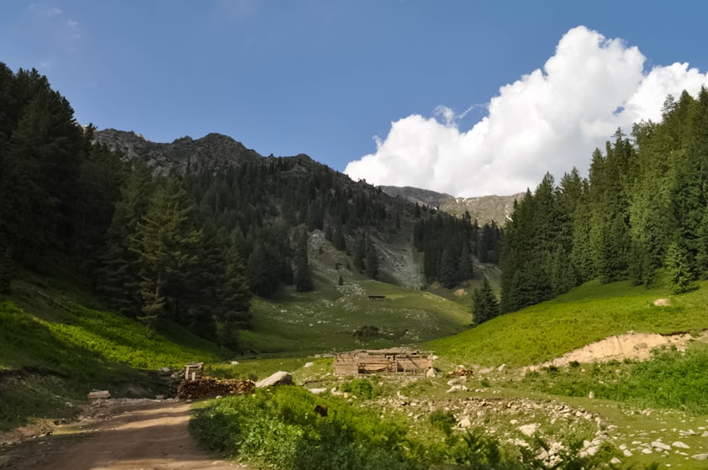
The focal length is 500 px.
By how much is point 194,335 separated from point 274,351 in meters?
12.5

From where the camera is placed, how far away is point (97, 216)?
67858 millimetres

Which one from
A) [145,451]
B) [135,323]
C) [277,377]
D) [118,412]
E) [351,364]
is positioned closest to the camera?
[145,451]

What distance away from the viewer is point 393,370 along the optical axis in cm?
3586

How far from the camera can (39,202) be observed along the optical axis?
54.8 metres

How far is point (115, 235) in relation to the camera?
62.5 meters

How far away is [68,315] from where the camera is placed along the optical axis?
42.5 m

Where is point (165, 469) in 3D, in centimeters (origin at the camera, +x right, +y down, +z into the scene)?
(-444, 550, 1167)

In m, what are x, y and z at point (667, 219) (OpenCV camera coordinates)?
(45.47, -2.25, 73.35)

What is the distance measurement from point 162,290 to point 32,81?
4148cm

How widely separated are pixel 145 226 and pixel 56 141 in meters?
15.5

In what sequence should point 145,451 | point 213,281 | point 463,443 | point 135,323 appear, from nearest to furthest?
point 145,451 < point 463,443 < point 135,323 < point 213,281

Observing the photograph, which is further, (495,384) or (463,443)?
(495,384)

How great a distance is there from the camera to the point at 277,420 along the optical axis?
47.0 ft

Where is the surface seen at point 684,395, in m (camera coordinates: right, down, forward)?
(14.01, 6.79, 21.65)

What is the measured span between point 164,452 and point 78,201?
2391 inches

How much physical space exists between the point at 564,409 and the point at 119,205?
2341 inches

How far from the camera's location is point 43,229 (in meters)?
56.7

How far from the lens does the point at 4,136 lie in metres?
55.0

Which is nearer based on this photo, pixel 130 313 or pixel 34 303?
pixel 34 303

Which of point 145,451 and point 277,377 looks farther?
point 277,377

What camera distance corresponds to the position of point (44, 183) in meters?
58.7

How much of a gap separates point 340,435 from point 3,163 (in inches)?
2006
